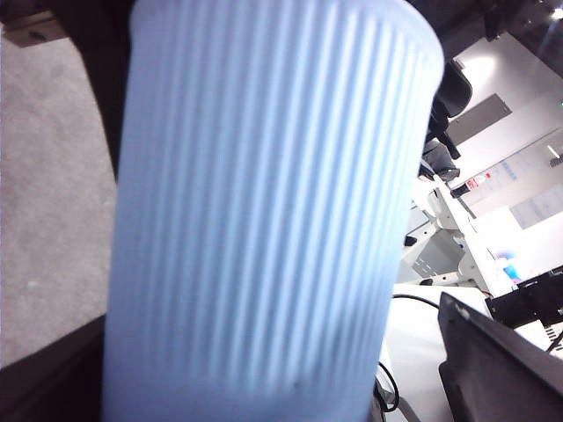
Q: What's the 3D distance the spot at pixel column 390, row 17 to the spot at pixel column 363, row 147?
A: Around 22 mm, point to point.
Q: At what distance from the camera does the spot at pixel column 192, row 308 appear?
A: I'd say 68 mm.
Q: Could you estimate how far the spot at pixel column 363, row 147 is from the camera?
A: That's 70 mm.
